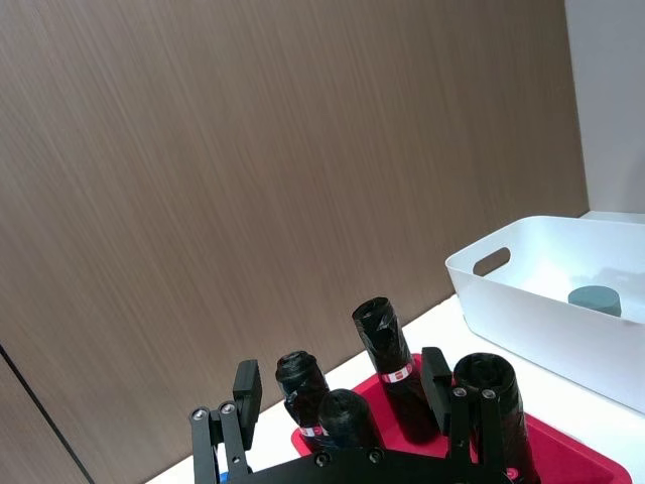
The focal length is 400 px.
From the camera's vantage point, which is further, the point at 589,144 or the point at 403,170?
the point at 589,144

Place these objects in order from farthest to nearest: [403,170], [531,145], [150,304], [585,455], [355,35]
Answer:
[531,145] → [403,170] → [355,35] → [150,304] → [585,455]

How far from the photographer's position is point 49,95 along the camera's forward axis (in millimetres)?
421

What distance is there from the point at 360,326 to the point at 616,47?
2.272ft

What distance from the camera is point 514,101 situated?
0.708 meters

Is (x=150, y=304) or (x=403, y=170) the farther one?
(x=403, y=170)

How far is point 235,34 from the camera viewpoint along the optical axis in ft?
1.616

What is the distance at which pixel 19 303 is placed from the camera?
17.04 inches

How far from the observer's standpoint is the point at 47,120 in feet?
1.388

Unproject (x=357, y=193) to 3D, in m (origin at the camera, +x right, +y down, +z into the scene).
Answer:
(0.049, -0.065, 0.597)

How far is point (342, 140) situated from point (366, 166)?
0.181 feet

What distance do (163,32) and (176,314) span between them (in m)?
0.340

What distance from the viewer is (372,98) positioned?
0.586 metres

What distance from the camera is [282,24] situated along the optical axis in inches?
20.29

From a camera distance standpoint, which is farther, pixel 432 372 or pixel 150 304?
pixel 150 304

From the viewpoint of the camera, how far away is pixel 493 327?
0.529 metres

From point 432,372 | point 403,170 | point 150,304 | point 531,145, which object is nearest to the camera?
point 432,372

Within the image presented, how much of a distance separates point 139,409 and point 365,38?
587mm

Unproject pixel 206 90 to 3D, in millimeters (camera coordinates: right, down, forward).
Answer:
(-146, -180, 487)

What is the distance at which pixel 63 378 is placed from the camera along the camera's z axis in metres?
0.460

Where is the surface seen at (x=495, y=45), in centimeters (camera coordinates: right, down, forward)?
(29.1, -32.5, 67.1)

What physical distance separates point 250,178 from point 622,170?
27.89 inches

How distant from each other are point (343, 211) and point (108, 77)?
33.9 centimetres
